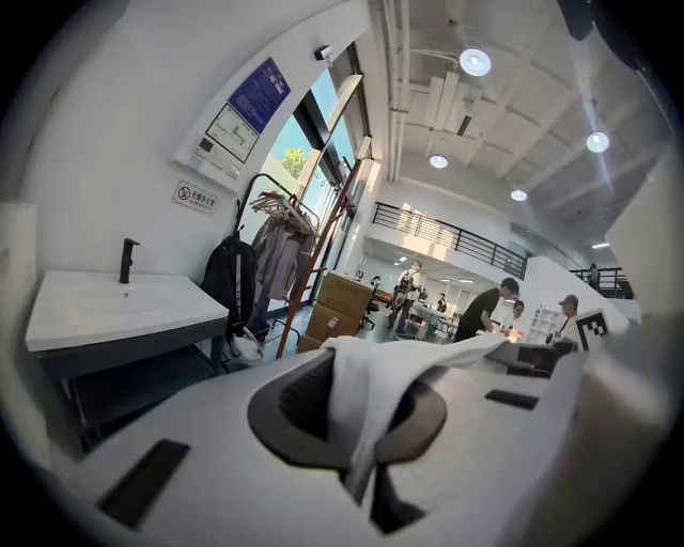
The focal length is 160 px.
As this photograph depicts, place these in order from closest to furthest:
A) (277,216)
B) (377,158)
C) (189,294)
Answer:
(189,294) → (277,216) → (377,158)

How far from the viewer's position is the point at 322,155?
1.852m

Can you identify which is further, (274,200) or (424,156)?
(424,156)

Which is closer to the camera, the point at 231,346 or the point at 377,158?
the point at 231,346

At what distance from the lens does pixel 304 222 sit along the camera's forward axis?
1291 millimetres

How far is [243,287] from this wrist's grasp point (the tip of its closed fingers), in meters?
0.961

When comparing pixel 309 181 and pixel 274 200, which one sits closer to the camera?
pixel 274 200

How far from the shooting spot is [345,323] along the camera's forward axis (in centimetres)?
114.2

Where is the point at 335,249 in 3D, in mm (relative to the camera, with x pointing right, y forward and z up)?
(-128, 4098, 553)

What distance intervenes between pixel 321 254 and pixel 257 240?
6.739 ft

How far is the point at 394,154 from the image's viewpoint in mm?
4121

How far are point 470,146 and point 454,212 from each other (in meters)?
2.250

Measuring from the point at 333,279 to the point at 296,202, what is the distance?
0.740 m

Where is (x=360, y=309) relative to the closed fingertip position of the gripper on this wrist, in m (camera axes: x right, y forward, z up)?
(0.142, 1.035, -0.225)

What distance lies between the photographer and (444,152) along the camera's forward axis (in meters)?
4.091

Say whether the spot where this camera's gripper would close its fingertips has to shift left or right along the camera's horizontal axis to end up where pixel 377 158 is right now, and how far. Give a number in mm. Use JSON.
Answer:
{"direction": "right", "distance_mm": 1171}

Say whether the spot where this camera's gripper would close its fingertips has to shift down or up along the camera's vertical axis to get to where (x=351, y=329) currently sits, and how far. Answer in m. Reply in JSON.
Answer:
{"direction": "down", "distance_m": 0.376}

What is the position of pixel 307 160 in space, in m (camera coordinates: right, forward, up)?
(-0.424, 1.834, 1.431)

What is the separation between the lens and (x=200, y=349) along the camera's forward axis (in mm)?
654

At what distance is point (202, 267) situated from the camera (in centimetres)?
77.5

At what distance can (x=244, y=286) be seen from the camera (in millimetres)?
876

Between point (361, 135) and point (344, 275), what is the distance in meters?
4.085

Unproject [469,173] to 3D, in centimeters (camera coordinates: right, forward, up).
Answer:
(464.3, 433.3, 349.7)

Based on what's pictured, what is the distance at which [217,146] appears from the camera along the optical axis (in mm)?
565

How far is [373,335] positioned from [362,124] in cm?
481.4

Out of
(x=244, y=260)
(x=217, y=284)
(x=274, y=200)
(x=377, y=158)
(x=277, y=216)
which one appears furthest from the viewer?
(x=377, y=158)

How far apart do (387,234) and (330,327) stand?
470.2cm
